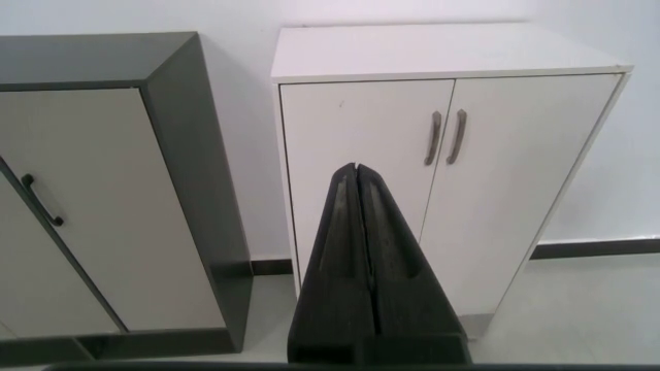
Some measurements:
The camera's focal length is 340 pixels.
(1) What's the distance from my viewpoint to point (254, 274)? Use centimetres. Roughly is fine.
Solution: 115 cm
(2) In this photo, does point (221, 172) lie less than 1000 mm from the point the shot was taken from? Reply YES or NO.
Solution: YES
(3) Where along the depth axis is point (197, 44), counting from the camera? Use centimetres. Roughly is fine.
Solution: 67 cm
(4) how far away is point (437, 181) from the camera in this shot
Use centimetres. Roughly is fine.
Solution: 59 cm
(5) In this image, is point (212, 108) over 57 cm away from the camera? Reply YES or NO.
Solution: YES
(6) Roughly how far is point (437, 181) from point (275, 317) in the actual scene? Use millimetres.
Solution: 690 mm
